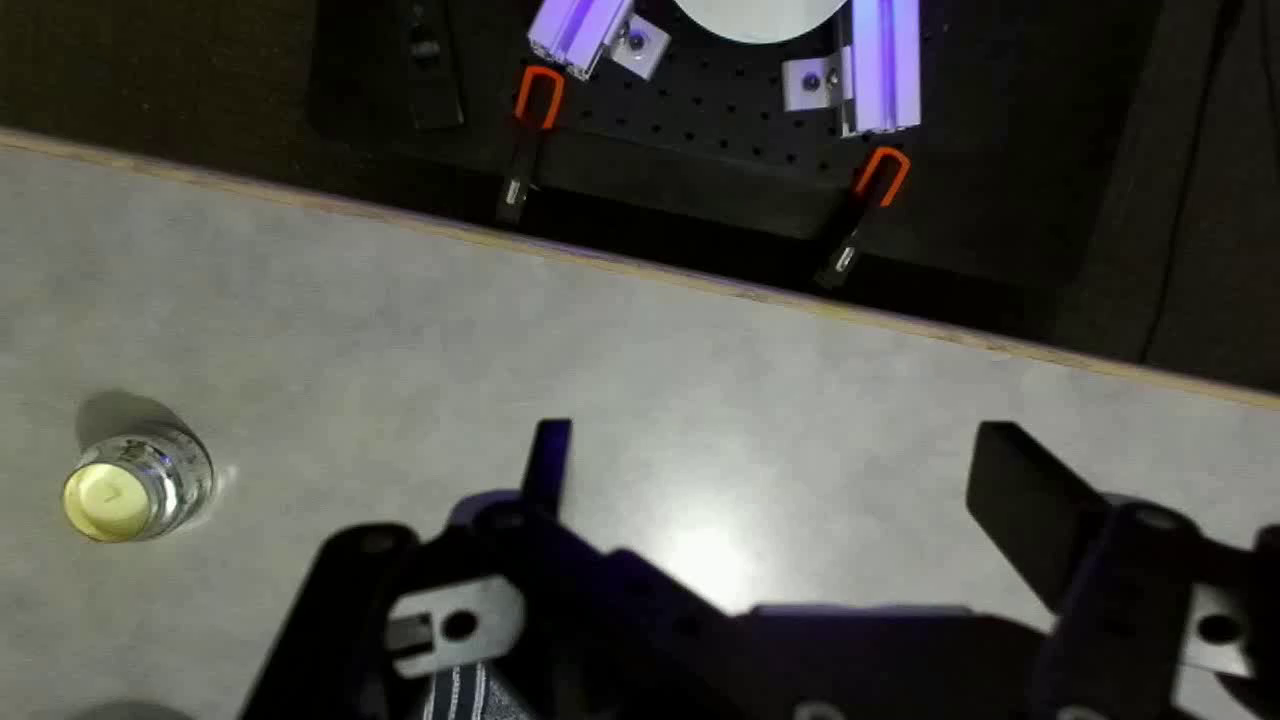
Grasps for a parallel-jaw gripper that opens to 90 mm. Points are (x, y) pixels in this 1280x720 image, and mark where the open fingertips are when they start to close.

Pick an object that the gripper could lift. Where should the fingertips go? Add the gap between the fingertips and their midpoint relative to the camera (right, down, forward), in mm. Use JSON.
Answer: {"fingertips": [[839, 207], [882, 237]], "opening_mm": 38, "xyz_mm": [157, -101, 527]}

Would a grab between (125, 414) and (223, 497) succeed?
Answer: No

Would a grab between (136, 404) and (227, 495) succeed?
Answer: No

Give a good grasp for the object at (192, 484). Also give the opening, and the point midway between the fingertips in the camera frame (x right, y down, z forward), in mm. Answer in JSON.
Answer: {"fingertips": [[104, 429], [181, 535]], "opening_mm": 90, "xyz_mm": [-350, 85, 516]}

